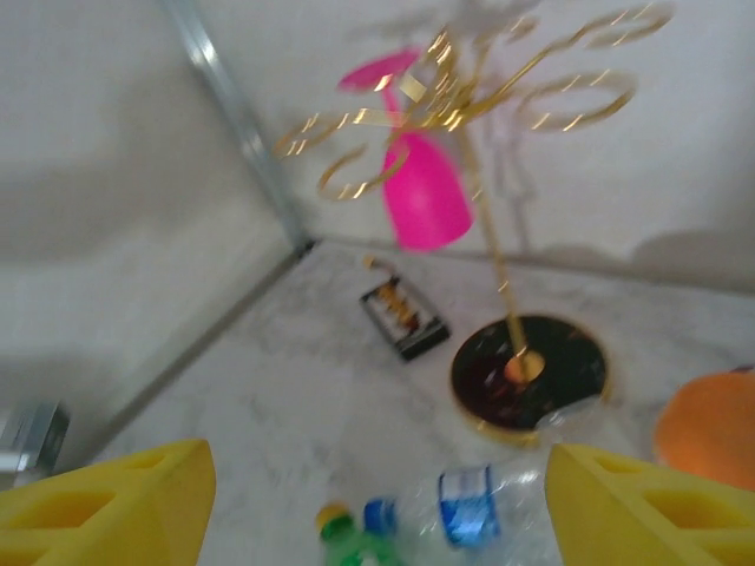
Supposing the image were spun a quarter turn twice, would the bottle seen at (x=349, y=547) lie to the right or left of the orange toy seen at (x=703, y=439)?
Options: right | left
right
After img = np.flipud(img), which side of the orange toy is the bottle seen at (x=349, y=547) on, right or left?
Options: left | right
left
